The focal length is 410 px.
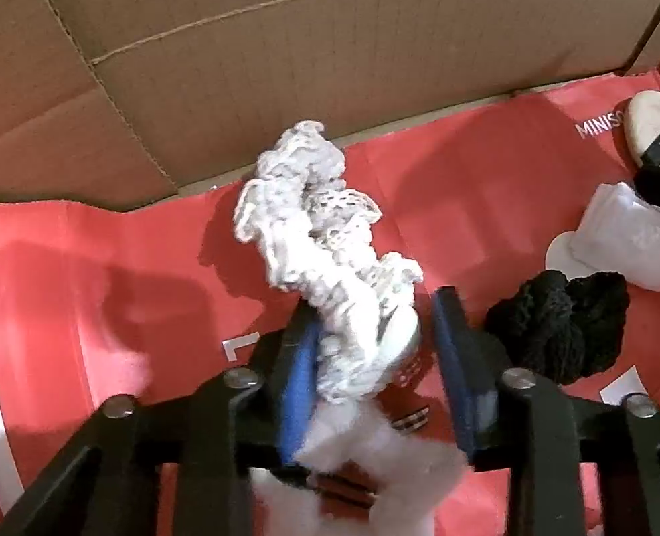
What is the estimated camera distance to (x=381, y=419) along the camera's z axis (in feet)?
0.366

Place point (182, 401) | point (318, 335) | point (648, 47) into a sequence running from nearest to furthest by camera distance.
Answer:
1. point (182, 401)
2. point (318, 335)
3. point (648, 47)

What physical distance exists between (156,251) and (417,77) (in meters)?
0.107

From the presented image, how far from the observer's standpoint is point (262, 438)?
0.235 feet

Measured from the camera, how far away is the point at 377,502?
0.332 feet

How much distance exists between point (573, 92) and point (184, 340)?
188 mm

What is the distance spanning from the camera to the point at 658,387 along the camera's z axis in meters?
0.117

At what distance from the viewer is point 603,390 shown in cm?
11.8

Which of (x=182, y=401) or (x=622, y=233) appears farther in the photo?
(x=622, y=233)

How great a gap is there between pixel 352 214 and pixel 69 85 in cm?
8.5

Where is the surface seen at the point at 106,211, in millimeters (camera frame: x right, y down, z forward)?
(-80, -16, 131)

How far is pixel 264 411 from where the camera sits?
0.078 metres

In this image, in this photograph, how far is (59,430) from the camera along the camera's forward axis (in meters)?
0.095

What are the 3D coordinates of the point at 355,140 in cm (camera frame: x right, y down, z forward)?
(0.9, -4.6, 14.4)

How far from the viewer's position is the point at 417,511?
9.7cm

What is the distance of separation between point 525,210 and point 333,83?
82 millimetres

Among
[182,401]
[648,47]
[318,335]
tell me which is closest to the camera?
[182,401]

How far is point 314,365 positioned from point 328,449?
1.08 inches

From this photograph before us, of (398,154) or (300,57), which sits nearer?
(300,57)

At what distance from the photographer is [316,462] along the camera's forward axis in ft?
0.363

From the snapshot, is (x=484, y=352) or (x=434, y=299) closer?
(x=484, y=352)

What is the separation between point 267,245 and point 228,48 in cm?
5.0

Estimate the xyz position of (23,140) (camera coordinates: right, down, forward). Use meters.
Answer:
(-0.086, -0.029, 0.087)
